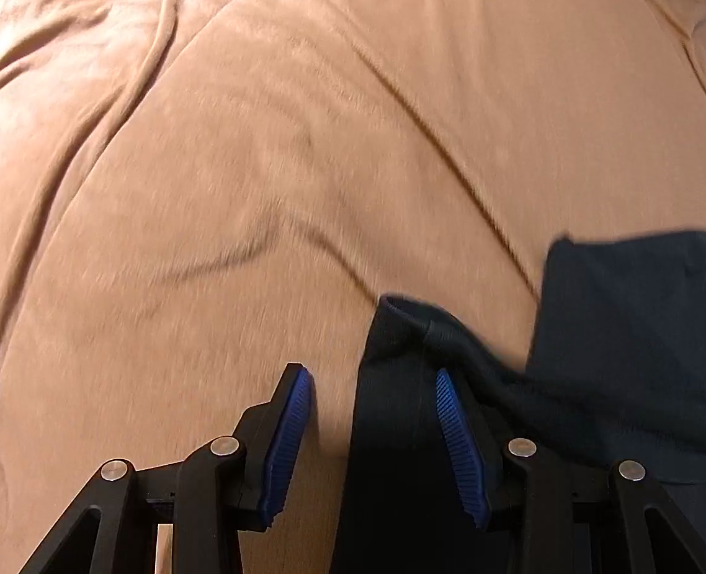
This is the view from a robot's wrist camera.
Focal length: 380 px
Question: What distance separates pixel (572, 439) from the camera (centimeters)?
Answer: 11.1

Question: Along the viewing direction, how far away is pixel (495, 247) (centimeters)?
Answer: 13.4

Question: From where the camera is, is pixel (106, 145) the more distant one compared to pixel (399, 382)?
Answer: Yes

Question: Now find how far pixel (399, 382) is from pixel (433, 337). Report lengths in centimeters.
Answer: 1.8

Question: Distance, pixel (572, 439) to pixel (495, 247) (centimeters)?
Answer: 7.6

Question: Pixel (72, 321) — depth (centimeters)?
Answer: 12.0

